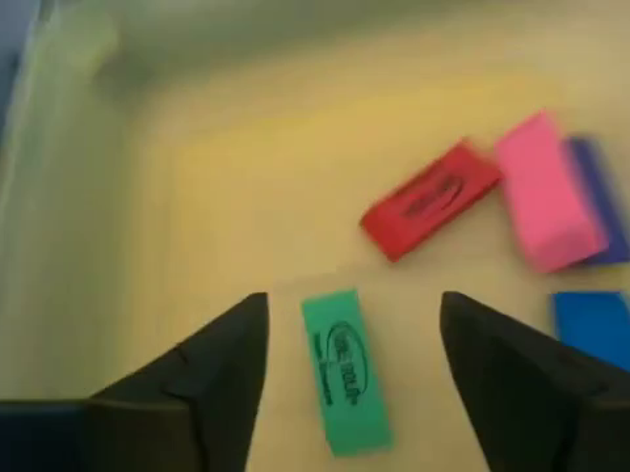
Input: right or left: where does the purple eraser @ (600, 198) have to go to get to the red eraser @ (432, 201)?
Output: Left
Input: Which horizontal direction does the blue eraser @ (599, 332) take toward the red eraser @ (432, 201) in this image, right or left?
Output: Left
Input: Does the width of the red eraser @ (432, 201) fall short of 0.87 cm? Answer yes or no.
Output: No
Input: When the green eraser @ (345, 371) is moved to the pink eraser @ (541, 193), does it go right or left in the photo?
Output: Right
Input: To drag the blue eraser @ (599, 332) across to the pink eraser @ (541, 193), does it go up or down in the image?
Output: Up
Input: As seen in the frame, should the purple eraser @ (600, 198) be carried up or down to reach the green eraser @ (345, 371)?
Output: Down
